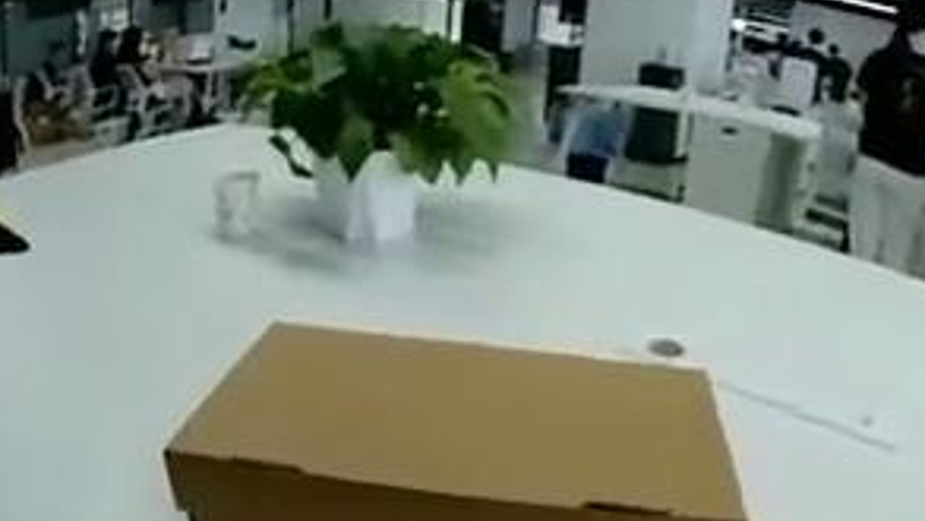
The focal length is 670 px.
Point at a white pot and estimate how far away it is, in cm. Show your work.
Location: (367, 206)
Endpoints: (319, 209), (419, 193)
Size in the image = sqrt((419 - 319)**2 + (209 - 193)**2) = 101 px
Actual size ~ 13.9 cm
Distance = focal length * actual size / size in the image = 670 * 13.9 / 101 = 92.2 cm
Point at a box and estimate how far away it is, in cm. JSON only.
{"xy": [430, 475], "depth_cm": 31.4}
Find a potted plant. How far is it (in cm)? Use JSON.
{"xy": [396, 105], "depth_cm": 76.3}
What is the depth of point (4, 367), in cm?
52.3
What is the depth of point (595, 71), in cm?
539.8
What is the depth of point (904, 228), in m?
2.54
